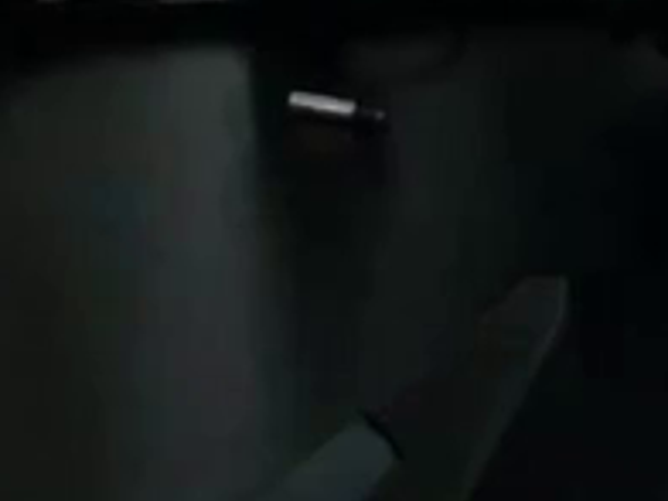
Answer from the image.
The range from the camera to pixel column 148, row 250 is 425 mm.
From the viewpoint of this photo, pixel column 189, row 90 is 539 mm away.
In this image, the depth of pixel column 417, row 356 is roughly 359 mm.
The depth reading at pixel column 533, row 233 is 412 mm.
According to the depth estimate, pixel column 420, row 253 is 408 mm from the camera.
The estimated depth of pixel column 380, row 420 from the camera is 76 mm.
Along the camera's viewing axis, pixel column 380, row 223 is 428 mm out.
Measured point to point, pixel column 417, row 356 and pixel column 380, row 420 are 285 mm apart.
